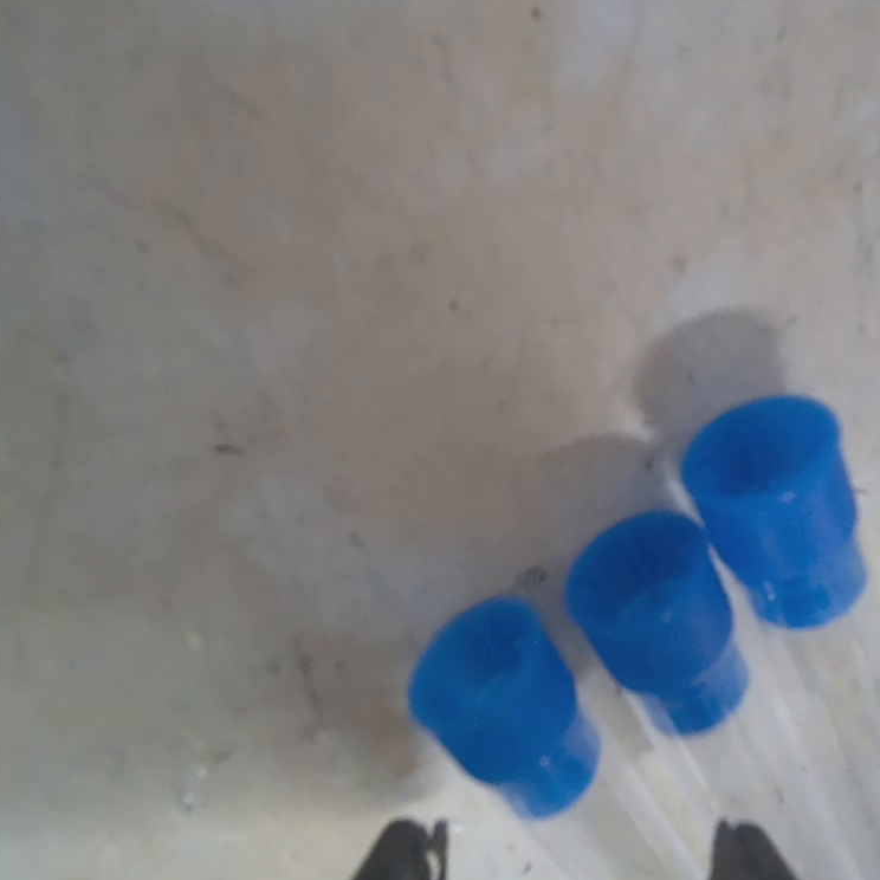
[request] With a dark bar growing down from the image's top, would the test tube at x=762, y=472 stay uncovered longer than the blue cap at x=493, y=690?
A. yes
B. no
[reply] B
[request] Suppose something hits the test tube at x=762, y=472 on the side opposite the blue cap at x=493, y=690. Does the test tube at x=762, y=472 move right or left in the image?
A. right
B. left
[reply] B
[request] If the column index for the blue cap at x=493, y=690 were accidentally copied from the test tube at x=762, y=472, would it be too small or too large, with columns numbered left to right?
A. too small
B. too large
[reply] B
